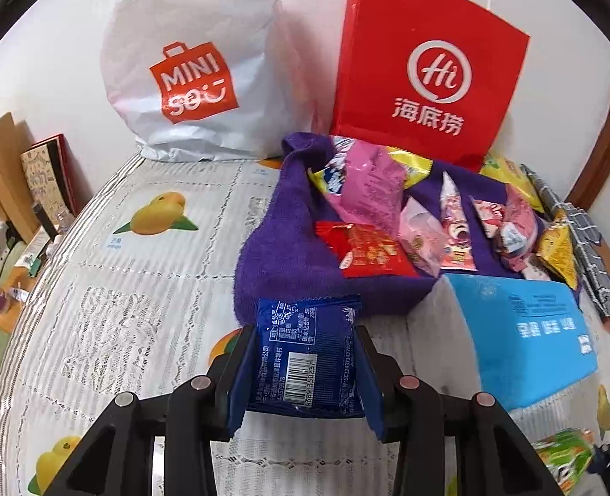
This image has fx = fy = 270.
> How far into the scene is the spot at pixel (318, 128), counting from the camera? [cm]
35.1cm
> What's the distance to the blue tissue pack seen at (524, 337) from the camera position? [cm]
10.1cm
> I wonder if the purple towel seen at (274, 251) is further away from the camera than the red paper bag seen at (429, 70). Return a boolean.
False
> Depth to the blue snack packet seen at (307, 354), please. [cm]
10.5cm
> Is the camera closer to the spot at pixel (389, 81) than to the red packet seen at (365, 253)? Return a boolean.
False
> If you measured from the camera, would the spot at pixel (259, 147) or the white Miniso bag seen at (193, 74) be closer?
The white Miniso bag seen at (193, 74)
